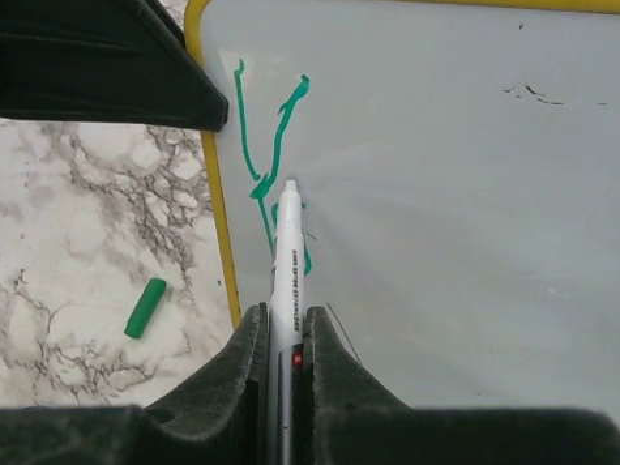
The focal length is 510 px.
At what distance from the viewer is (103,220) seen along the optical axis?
0.394m

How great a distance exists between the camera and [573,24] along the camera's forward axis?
0.423ft

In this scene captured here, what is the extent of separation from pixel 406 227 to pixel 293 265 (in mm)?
50

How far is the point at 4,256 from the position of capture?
392 mm

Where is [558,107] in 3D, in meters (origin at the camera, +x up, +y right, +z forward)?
(0.034, 0.069, 0.141)

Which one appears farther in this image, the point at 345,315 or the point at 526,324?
the point at 345,315

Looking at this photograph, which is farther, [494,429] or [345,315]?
[345,315]

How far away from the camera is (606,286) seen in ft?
0.542

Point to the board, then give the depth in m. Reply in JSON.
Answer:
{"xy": [480, 197], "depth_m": 0.165}

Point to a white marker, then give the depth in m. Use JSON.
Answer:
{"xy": [282, 264], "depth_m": 0.154}

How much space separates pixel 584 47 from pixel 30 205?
41.3 centimetres

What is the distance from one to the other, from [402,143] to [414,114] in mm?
11

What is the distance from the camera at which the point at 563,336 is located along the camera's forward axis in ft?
0.598

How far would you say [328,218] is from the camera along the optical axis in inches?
7.68

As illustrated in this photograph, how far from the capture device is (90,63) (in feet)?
0.534

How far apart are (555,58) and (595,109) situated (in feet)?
0.059

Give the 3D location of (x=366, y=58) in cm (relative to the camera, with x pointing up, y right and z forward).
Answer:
(5.2, 1.7, 15.5)

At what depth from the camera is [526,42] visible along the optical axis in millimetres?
135

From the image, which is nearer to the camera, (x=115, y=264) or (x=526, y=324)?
(x=526, y=324)
